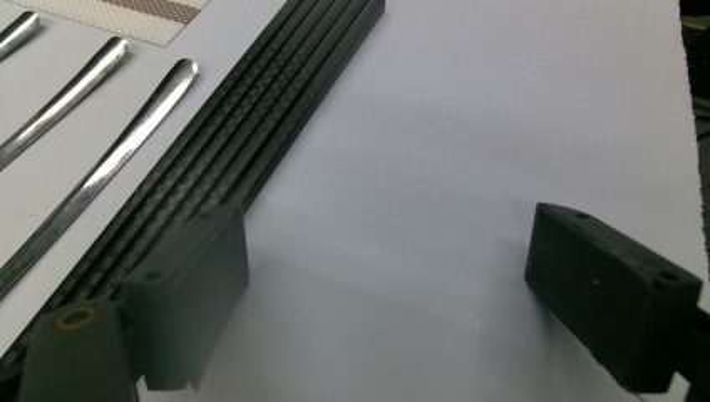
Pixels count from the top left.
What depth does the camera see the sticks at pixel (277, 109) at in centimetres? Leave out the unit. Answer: 12
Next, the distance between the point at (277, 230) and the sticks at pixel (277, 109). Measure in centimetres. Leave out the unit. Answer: 4
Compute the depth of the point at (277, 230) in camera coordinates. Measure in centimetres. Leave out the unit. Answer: 11
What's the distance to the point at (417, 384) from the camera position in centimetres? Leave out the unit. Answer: 9
